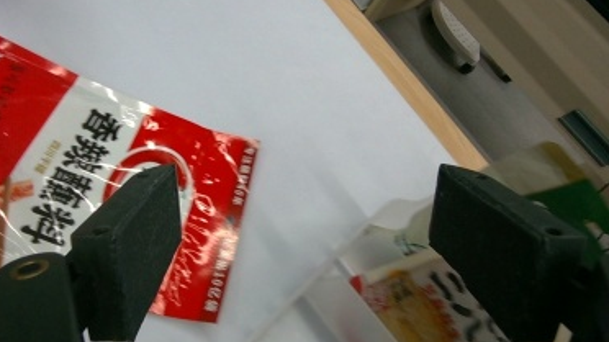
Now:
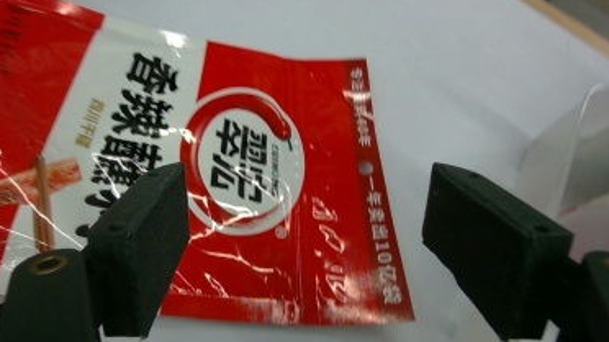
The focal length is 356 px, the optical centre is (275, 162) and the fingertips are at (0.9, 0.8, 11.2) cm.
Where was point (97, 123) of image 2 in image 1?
[52, 157]
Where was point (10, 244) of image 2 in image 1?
out of view
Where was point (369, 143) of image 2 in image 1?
[240, 203]
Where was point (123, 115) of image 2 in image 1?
[72, 153]
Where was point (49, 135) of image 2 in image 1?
[18, 162]
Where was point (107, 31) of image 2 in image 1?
[77, 89]
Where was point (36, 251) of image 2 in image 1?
out of view
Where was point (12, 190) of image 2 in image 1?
out of view
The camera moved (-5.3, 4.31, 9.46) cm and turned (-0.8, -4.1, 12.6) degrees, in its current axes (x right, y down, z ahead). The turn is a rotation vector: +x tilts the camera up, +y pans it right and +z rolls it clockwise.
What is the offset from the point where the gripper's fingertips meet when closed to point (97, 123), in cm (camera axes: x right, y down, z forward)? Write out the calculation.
In image 1: (52, 157)
Lens distortion: small
Without the rotation = (52, 157) rotated by (0.8, 4.1, -12.6) degrees = (89, 196)
Disparity in y = 196 − 123 = 73 px
Pixels from centre = 196 − 162 = 34 px
Depth = (focal length × move down − pixels from centre × move ahead) ÷ disparity = (356 × 4.31 − 34 × 9.46) ÷ 73 = (1534.36 − 321.64) ÷ 73 = 1212.72 ÷ 73 = 16.6 cm
Right of the camera = (x − centre x) × depth ÷ focal length = (97 − 275) × 16.6 ÷ 356 = -8.3 cm
Down from the camera = (y − centre y) × depth ÷ focal length = (123 − 162) × 16.6 ÷ 356 = -1.8 cm
Offset = (right, down, depth) − fingertips = (-8.3, -1.8, 16.6) − (0.9, 0.8, 11.2) = (-9.2, -2.6, 5.4) cm
If I closed now, would that point be between the fingertips? no
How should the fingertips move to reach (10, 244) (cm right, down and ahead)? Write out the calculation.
In image 1: out of view, so can't triangulate
Depth by eye ≈ 12.6 cm
Right of the camera = (x − centre x) × depth ÷ focal length = (10 − 275) × 12.6 ÷ 356 = -9.4 cm
Down from the camera = (y − centre y) × depth ÷ focal length = (244 − 162) × 12.6 ÷ 356 = 2.9 cm
Offset = (right, down, depth) − fingertips = (-9.4, 2.9, 12.6) − (0.9, 0.8, 11.2) = (-10.3, 2.1, 1.4) cm
If I closed now, would that point be between the fingertips? no
